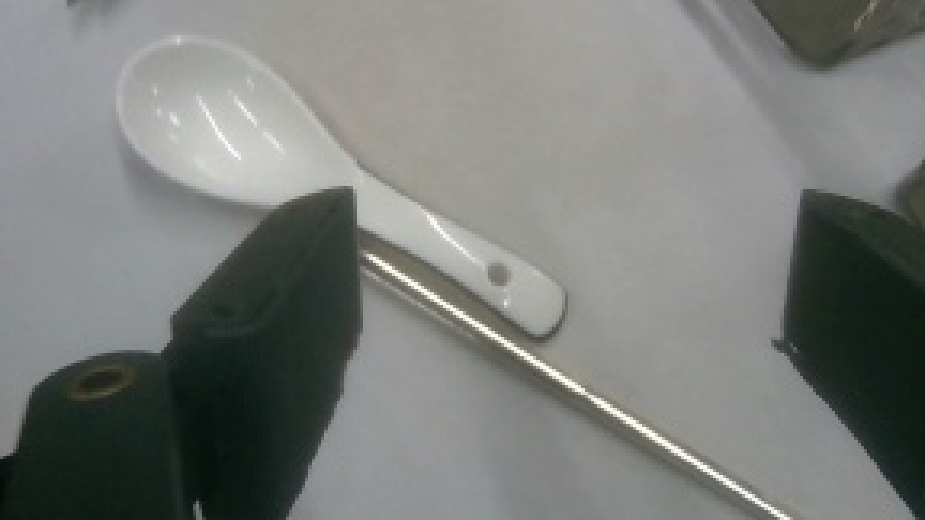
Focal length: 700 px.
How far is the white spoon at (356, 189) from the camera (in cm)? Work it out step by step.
Physical span ≈ 13.3 cm
Edges: (122, 72), (564, 293)
Span in pixels = √((564 - 122)² + (293 - 72)²) = 494 px
Distance from the camera = focal length · physical span / span in pixels = 700 · 13.3 / 494 = 18.8 cm
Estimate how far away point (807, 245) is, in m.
0.094
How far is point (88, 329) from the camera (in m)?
0.177
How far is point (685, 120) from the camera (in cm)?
22.2
